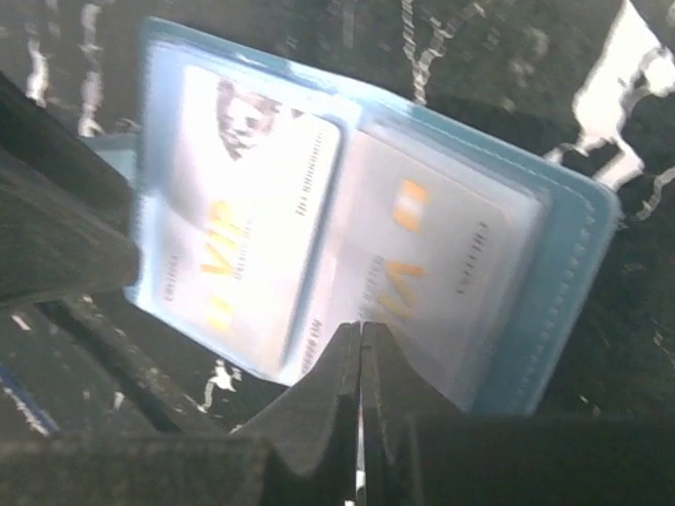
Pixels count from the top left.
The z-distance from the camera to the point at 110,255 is 16.0 centimeters.
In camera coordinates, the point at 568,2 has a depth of 12.8 centimeters.
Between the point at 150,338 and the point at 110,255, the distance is 9.7 centimeters.
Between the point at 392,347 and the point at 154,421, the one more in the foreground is the point at 392,347.
